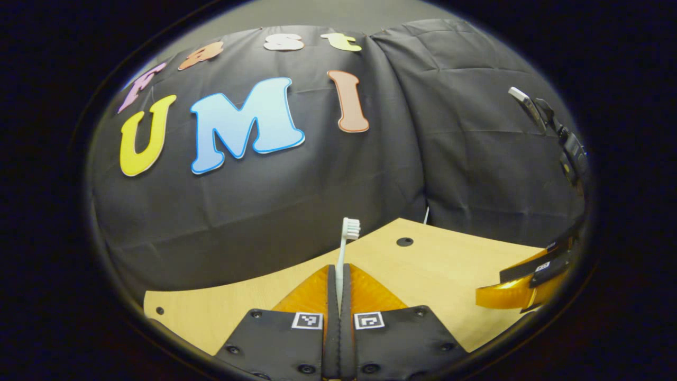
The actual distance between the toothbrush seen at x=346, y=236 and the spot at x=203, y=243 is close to 20.4 in.
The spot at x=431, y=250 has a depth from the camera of 13.5 in.
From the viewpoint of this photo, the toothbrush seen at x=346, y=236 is 6.3 in away.
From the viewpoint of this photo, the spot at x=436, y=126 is 21.8 in away.
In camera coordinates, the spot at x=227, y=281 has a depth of 17.0 in.
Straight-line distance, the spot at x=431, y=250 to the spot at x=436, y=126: 21.3 in.
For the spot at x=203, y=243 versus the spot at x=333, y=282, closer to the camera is the spot at x=333, y=282.
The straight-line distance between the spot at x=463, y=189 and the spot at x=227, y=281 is 38.5 in.
